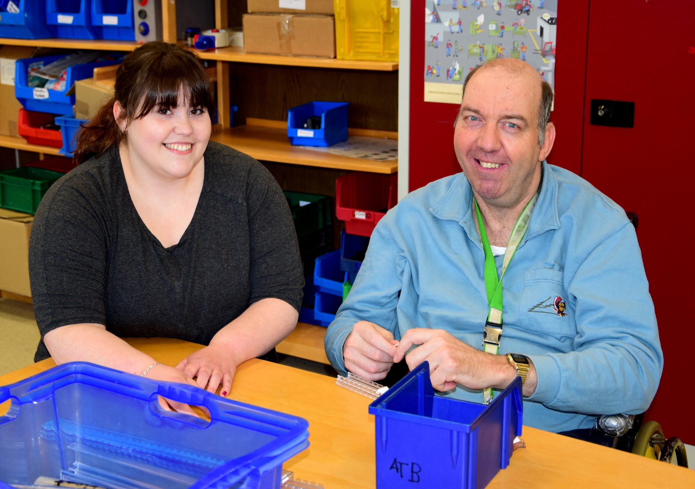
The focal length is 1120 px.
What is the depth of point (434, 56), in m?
2.43
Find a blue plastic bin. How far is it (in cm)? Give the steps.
Position in the image: (53, 96)
Edge pixels: (16, 96), (121, 59)
Span in the image = √((121 − 16)² + (96 − 59)²) = 111 px
Actual span ≈ 29.9 cm
Depth = focal length × actual span / span in the image = 1120 × 29.9 / 111 = 301.7 cm
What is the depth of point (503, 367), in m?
1.71
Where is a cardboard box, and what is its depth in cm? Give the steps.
Position in the image: (289, 34)
Edge pixels: (244, 32), (335, 37)
Span in the image = √((335 − 244)² + (37 − 32)²) = 91 px
Actual span ≈ 21.8 cm
Depth = focal length × actual span / span in the image = 1120 × 21.8 / 91 = 268.3 cm
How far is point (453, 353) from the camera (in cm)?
168.2
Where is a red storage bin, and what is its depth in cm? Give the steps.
Position in the image: (365, 199)
Edge pixels: (344, 220), (392, 173)
Span in the image = √((392 − 344)² + (220 − 173)²) = 67 px
Actual span ≈ 16.2 cm
Depth = focal length × actual span / span in the image = 1120 × 16.2 / 67 = 270.8 cm
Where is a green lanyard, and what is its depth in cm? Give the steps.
Position in the image: (496, 283)
Edge pixels: (483, 402), (536, 193)
Span in the image = √((536 − 483)² + (402 − 193)²) = 216 px
Actual span ≈ 35.3 cm
Depth = focal length × actual span / span in the image = 1120 × 35.3 / 216 = 183.0 cm
